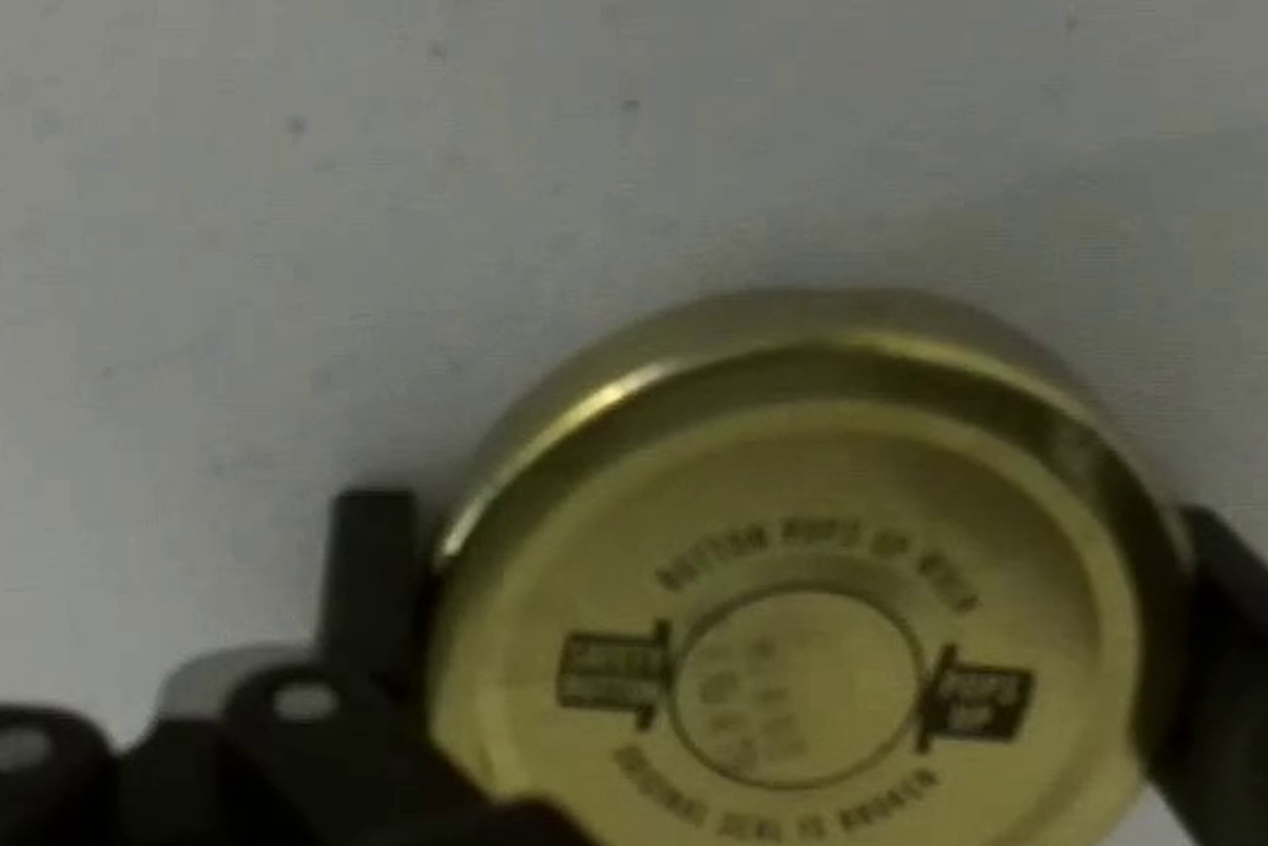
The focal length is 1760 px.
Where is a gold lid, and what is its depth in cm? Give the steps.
Location: (811, 554)
Edge pixels: (526, 401), (1116, 816)
Span in pixels = sqrt((1116 - 526)**2 + (816 - 401)**2) = 721 px
True span ~ 6.4 cm
Distance = focal length * true span / span in pixels = 1760 * 6.4 / 721 = 15.6 cm
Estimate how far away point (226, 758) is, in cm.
11.7
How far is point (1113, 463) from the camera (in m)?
0.14
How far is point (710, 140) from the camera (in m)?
0.15
